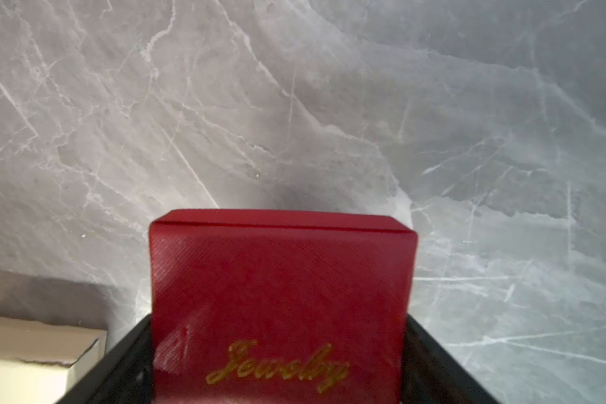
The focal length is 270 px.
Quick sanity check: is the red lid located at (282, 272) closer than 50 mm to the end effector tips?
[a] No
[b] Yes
b
